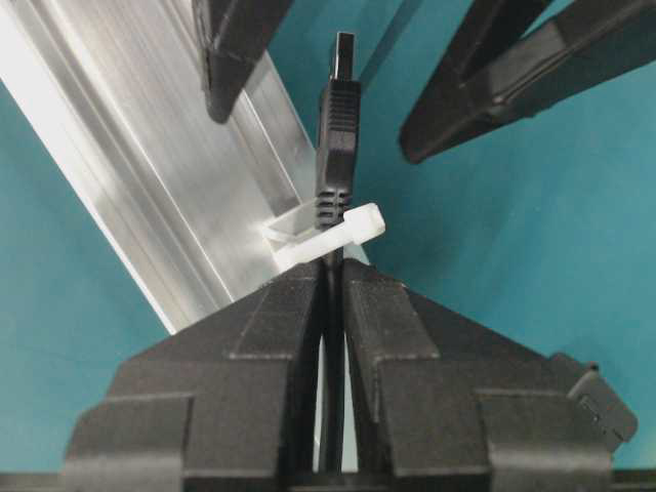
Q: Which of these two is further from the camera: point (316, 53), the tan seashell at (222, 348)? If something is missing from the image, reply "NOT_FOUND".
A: NOT_FOUND
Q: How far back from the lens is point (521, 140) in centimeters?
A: 24.0 cm.
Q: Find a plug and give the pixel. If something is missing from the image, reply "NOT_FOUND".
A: (337, 133)
